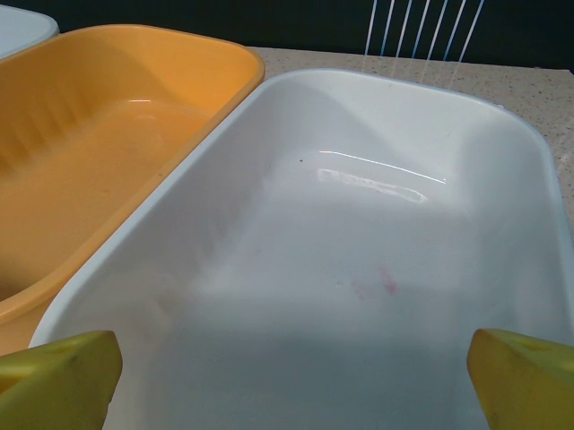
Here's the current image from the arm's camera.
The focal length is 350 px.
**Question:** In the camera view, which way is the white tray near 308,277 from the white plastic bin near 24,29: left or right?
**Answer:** right

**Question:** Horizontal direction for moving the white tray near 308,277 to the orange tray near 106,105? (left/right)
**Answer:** left

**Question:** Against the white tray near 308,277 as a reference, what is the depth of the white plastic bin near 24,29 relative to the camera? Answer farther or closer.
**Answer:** farther

